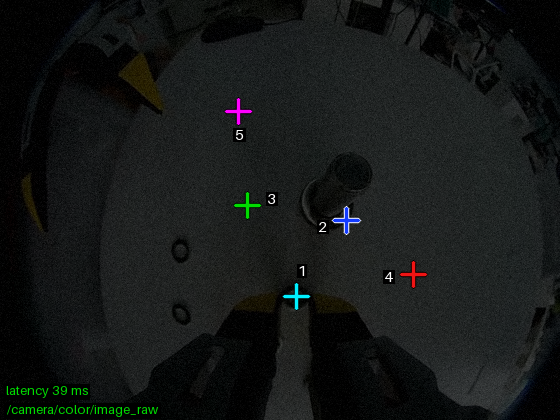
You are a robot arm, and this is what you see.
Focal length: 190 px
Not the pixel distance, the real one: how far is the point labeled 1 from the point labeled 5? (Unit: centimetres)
about 16.6cm

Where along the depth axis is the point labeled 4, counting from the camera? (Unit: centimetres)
about 12.3cm

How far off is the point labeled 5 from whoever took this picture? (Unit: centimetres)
about 15.2cm

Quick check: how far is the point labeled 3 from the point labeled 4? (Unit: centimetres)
about 14.5cm

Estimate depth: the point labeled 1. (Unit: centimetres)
about 12.0cm

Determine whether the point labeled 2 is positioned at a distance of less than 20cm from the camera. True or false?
true

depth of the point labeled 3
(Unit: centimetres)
about 13.4cm

